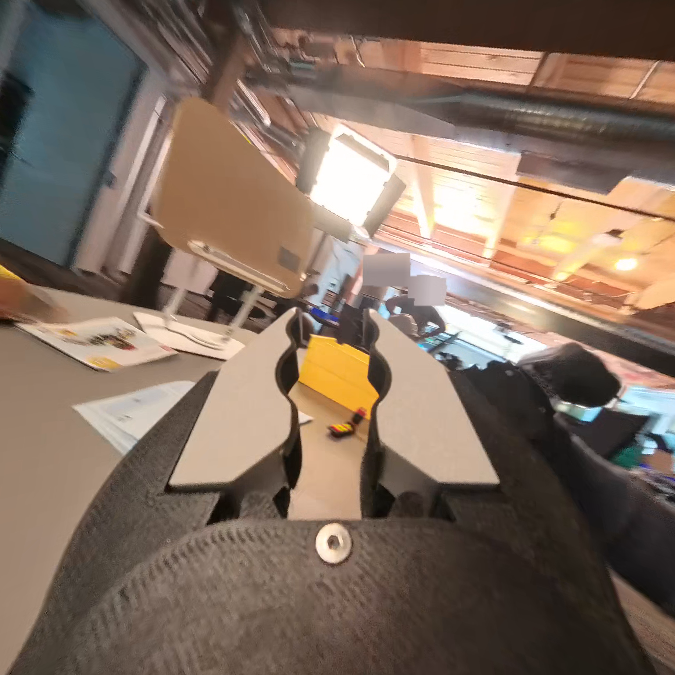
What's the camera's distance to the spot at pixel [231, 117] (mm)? 3537 millimeters from the camera.
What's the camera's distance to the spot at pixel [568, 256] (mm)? 4788 millimeters from the camera.
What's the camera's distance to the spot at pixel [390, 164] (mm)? 891 millimeters from the camera.
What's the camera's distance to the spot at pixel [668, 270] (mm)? 4162 millimeters from the camera.
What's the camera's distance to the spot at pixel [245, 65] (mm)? 2981 millimeters from the camera.
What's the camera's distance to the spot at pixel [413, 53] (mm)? 2737 millimeters from the camera.
